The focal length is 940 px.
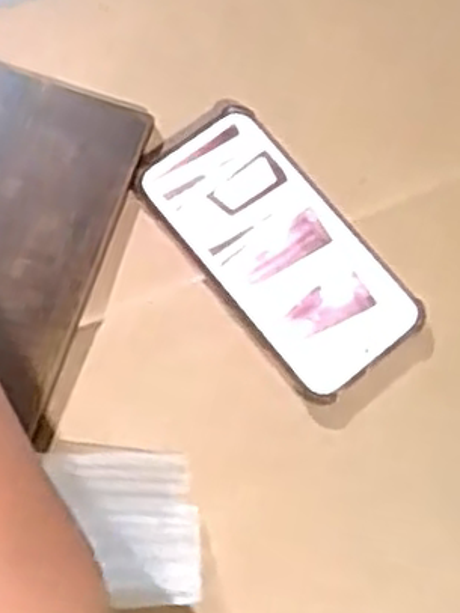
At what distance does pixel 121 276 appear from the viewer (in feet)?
1.63

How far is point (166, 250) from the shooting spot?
49.8cm

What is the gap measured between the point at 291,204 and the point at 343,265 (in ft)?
0.14

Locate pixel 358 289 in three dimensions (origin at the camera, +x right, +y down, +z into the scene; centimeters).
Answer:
(6.8, -0.9, 49.0)

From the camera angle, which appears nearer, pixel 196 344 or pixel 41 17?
pixel 196 344

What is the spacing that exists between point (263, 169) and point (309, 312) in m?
0.08

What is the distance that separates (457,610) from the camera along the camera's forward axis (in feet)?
1.52

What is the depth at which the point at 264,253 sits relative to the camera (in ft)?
1.62

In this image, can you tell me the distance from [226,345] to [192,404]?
1.38 inches

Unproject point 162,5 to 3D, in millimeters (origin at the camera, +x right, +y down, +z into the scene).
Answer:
(-40, -179, 547)

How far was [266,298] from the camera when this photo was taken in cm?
48.9

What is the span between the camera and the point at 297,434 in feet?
1.58

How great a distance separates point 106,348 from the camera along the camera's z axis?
1.612ft

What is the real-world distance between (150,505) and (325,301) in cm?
13.5

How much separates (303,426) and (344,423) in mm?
21

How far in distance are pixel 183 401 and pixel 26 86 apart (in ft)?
0.64

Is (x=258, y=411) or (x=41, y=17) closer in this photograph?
(x=258, y=411)

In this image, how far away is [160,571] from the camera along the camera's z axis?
42.4cm

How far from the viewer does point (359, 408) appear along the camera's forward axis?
485 mm

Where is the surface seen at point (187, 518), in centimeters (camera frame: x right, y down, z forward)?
(-2.0, 10.0, 44.9)
